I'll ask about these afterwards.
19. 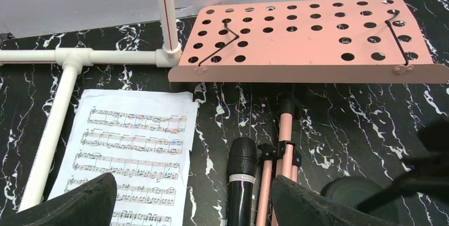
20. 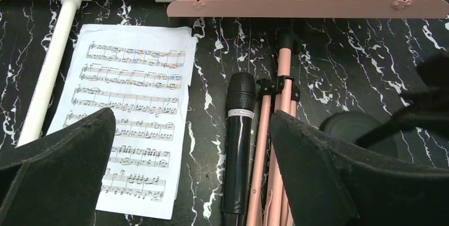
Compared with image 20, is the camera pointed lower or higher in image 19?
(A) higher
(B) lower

A

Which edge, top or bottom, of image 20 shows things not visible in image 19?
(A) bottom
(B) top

A

